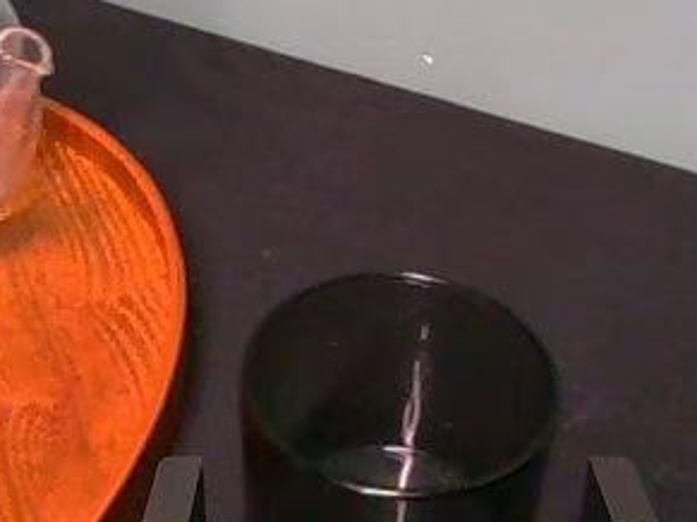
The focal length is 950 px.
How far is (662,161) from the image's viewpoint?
0.395 meters

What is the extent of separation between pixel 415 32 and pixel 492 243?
0.421ft

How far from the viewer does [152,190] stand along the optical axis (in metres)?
0.328

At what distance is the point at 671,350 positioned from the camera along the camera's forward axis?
29.7 centimetres

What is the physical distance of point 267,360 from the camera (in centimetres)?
21.4

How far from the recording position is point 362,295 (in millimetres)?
230

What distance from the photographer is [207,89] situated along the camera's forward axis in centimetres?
42.8

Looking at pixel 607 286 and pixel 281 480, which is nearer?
pixel 281 480

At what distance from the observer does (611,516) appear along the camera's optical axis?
0.536 feet

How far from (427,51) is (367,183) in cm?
8.9

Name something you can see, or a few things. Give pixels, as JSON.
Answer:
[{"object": "glass", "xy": [403, 441]}]

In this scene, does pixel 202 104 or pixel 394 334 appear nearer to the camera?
pixel 394 334

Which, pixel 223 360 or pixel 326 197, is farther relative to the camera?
pixel 326 197

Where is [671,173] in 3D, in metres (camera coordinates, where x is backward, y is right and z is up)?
(-0.383, 0.132, 0.036)

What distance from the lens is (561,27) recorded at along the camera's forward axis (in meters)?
0.387

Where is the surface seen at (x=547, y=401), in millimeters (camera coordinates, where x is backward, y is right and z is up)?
(-200, 42, -29)

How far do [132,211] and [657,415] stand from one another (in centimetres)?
19.0

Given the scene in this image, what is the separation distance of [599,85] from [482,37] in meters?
0.055
